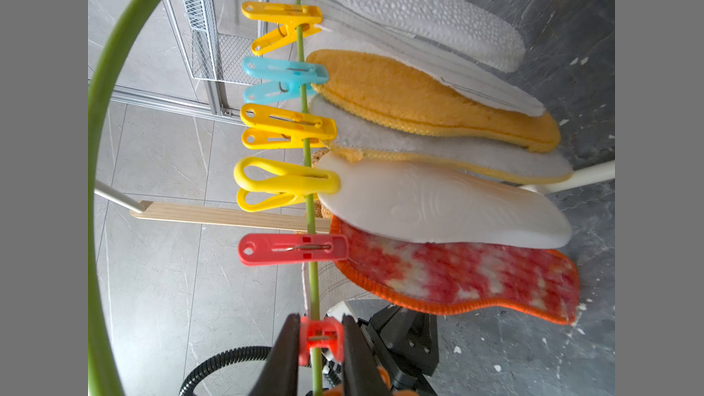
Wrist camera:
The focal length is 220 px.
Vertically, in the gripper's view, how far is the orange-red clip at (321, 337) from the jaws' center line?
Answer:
Down 0.007 meters
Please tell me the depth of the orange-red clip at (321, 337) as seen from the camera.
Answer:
Around 0.098 meters
